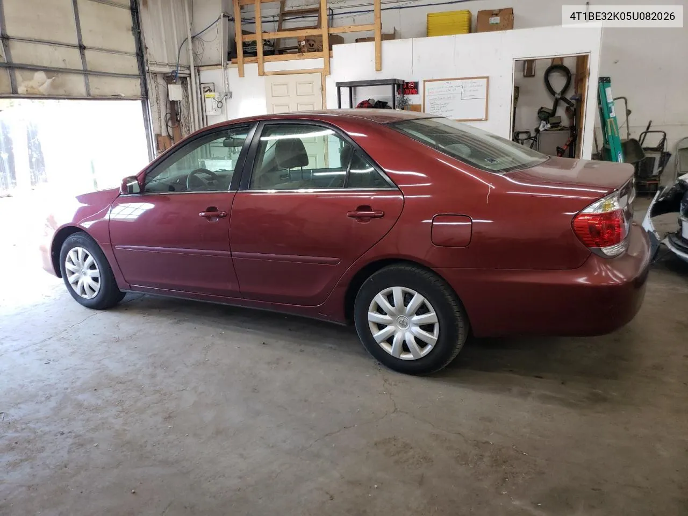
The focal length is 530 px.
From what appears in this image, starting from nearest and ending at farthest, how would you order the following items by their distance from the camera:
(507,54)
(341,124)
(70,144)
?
(341,124) → (507,54) → (70,144)

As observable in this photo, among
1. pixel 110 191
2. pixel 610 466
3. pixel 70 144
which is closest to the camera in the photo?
pixel 610 466

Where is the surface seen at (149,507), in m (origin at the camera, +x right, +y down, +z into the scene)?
(-0.72, 0.92, 1.95)

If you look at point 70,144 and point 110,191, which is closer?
point 110,191

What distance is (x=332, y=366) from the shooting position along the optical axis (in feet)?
9.78

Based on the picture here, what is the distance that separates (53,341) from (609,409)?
3.32 m

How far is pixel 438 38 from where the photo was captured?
746cm

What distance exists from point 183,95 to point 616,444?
893cm

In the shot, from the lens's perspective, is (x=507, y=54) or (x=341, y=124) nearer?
(x=341, y=124)

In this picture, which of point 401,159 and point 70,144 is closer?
point 401,159

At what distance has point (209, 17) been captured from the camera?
9.32m

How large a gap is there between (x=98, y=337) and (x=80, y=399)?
0.85 metres

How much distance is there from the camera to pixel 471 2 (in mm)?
9039

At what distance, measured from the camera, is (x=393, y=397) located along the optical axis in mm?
2615

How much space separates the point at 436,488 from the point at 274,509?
60cm

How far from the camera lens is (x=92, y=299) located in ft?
13.1

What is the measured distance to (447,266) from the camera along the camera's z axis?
8.21ft

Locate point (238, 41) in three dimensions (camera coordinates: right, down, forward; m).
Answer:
(-1.78, -3.67, 8.95)

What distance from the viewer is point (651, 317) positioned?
3443mm

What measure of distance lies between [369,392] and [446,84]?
5.97 m

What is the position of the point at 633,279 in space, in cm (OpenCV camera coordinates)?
(128, 10, 232)

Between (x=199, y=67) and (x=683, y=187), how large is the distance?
26.0 ft

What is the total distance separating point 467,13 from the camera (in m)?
7.92
